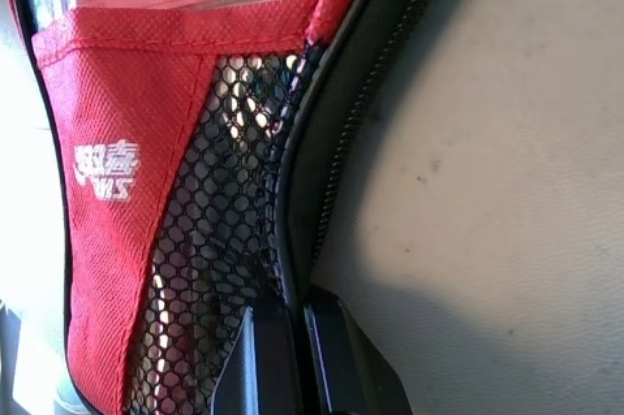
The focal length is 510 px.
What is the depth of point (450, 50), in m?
0.111
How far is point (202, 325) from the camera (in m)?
0.135
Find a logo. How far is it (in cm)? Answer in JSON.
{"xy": [104, 165], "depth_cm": 15.0}
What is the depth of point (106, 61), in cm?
14.6
